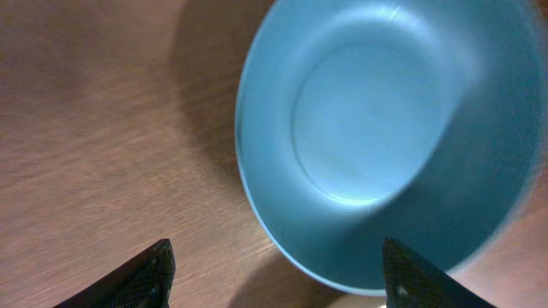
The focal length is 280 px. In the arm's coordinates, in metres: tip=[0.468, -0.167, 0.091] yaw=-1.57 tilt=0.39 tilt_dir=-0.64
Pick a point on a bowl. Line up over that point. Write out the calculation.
Bowl: at (390, 106)
Where the gripper would land: (249, 212)
Error right in the picture ≈ 0.112 m
Error up in the picture ≈ 0.057 m
Picture right, in the arm's axes = (cos(yaw), sin(yaw)) = (cos(-1.57), sin(-1.57)) = (0.001, -1.000)
Picture up, in the arm's axes = (-sin(yaw), cos(yaw)) = (1.000, 0.001)
Move = error right · picture right + error up · picture up = 0.112 · (0.001, -1.000) + 0.057 · (1.000, 0.001) = (0.057, -0.112) m
New position = tip + move = (0.468, -0.167) + (0.057, -0.112) = (0.525, -0.279) m
Distance to move = √(0.057² + (-0.112)²) = 0.126 m
Lined up before the move (within 0.02 m)? 0.126 ≥ 0.02, so no
